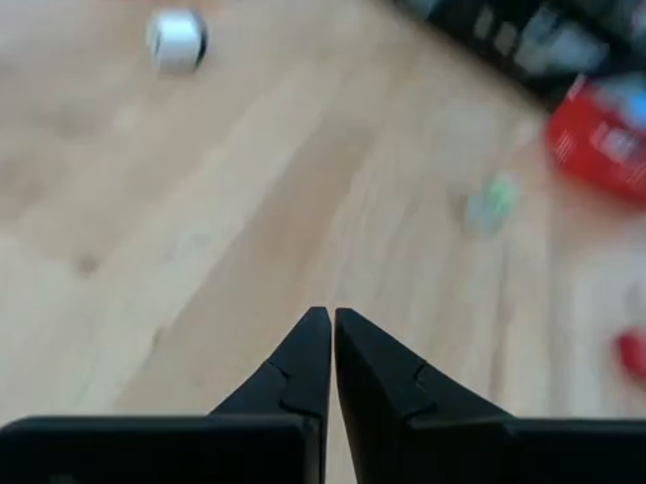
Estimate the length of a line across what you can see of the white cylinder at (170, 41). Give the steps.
Real size ≈ 4.2 cm
Opposite edges: (147, 41), (206, 41)
Apparent size = 206 − 147 = 59 px
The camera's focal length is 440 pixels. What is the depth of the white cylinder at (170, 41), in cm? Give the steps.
Depth = focal length × real size / apparent size = 440 × 4.2 / 59 = 31.3 cm
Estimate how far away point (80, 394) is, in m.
0.183
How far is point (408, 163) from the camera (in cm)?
37.9
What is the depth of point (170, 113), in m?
0.296
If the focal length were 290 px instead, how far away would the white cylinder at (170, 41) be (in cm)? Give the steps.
Depth = focal length × real size / apparent size = 290 × 4.2 / 59 = 20.6 cm
